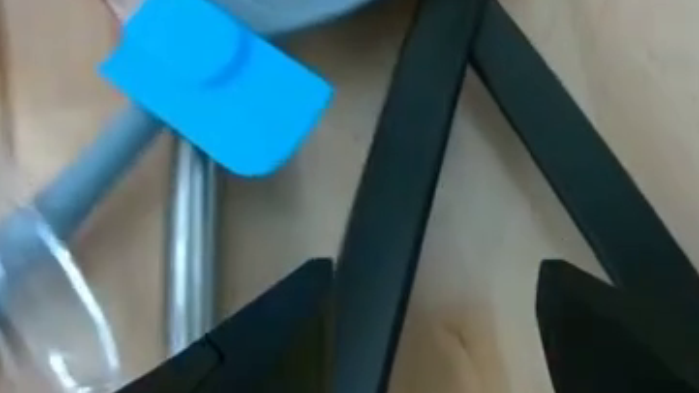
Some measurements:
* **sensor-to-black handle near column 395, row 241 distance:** 6.3 inches.
